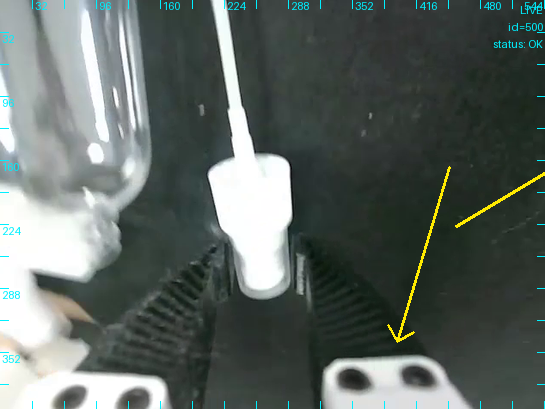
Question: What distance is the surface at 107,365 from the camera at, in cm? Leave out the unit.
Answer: 8.1

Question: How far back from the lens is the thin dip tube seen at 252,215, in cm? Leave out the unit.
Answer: 11.2

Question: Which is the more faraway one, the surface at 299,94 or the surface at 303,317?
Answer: surface at 303,317

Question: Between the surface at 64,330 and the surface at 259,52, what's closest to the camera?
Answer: surface at 259,52

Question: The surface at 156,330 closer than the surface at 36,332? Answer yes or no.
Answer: yes

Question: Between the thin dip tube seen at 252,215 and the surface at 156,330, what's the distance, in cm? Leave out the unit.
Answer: 4.0

